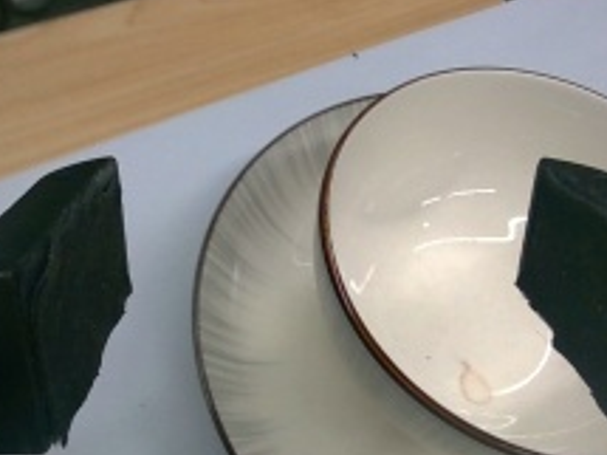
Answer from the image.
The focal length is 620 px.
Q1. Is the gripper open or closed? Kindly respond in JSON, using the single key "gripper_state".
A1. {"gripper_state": "open"}

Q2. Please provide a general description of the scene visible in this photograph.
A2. A glossy, cream-coloured bowl with a brown rim rests on a plate that has a dark rim and grey streaks near its edge. They are on a pale surface, with a strip of light wood visible towards the upper left. Two dark gripper fingers with worn edges appear at the left and right sides of the view.

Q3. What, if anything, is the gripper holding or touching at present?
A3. Nothing appears to be held.

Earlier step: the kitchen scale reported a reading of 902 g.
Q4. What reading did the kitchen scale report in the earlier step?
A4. 902 g

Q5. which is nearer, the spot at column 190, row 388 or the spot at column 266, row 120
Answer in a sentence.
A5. It's the spot at column 190, row 388.

